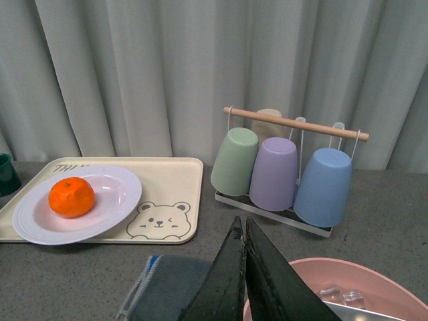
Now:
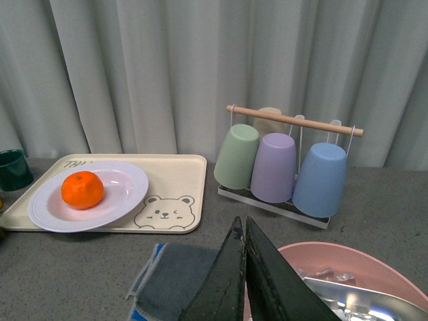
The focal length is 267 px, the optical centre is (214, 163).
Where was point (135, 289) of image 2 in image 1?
[126, 308]
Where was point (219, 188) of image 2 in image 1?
[216, 194]
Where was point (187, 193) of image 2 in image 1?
[183, 199]
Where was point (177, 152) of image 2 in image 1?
[172, 154]
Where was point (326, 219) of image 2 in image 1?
[329, 228]
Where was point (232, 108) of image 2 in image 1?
[229, 110]
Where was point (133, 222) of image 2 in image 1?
[125, 231]
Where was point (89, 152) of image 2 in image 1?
[81, 155]
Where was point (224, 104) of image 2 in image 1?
[221, 105]
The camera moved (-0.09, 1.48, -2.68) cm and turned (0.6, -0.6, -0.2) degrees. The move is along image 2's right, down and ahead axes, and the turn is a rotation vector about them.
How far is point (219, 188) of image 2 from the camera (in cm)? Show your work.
Same point in image 1: (216, 194)
Lens distortion: small
Corrected for the turn = (216, 194) rotated by (-0.6, 0.6, 0.2) degrees = (219, 197)
Parallax in y = 197 − 188 = 9 px, too small to triangulate
Depth by eye ≈ 56.9 cm
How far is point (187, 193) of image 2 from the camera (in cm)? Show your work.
Same point in image 1: (183, 199)
Lens distortion: small
Corrected for the turn = (183, 199) rotated by (-0.6, 0.6, 0.2) degrees = (186, 202)
Parallax in y = 202 − 193 = 9 px, too small to triangulate
Depth by eye ≈ 57.6 cm
